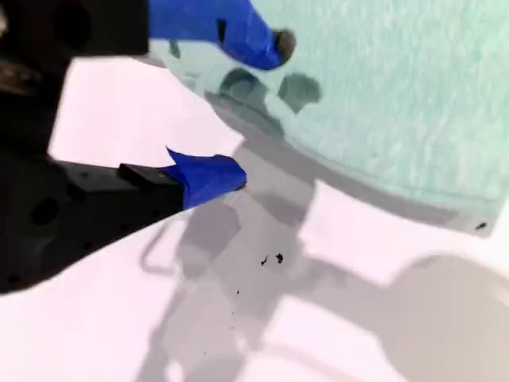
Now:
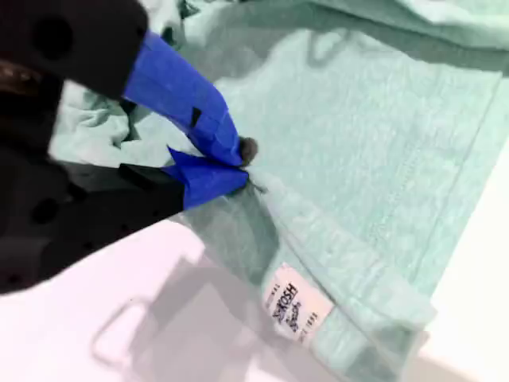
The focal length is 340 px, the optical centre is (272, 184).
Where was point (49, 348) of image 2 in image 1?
[108, 259]
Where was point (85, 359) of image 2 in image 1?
[143, 266]
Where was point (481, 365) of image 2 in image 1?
out of view
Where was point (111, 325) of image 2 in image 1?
[162, 234]
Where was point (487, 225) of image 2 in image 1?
out of view
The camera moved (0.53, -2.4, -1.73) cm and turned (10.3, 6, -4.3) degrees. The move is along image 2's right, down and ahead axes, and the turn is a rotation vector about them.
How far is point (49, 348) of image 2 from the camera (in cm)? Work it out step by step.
In image 1: (108, 259)
Lens distortion: too large to triangulate
Estimated depth: about 17.3 cm
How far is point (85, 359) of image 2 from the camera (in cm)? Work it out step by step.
In image 1: (143, 266)
Lens distortion: too large to triangulate
Estimated depth: about 16.1 cm
